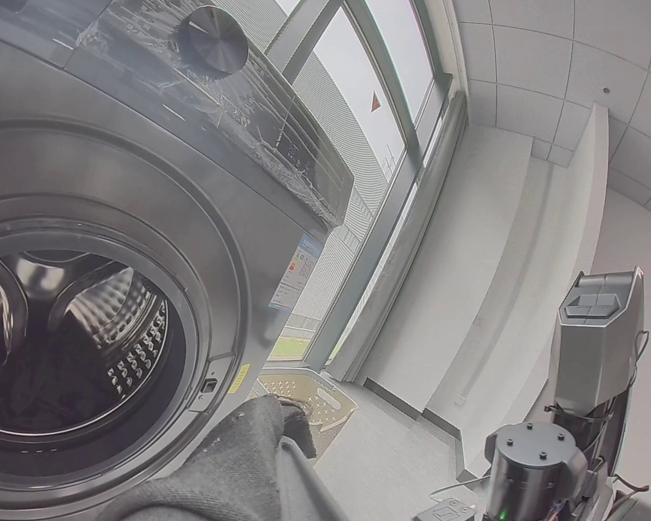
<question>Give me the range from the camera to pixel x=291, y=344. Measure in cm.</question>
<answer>188.8</answer>
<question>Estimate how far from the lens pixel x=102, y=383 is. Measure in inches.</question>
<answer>12.4</answer>
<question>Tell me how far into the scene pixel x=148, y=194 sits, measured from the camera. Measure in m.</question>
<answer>0.186</answer>
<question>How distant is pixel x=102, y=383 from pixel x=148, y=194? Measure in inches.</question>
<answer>14.3</answer>
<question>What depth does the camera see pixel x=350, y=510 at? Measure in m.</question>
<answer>0.752</answer>
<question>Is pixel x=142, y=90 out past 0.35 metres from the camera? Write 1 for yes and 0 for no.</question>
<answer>0</answer>
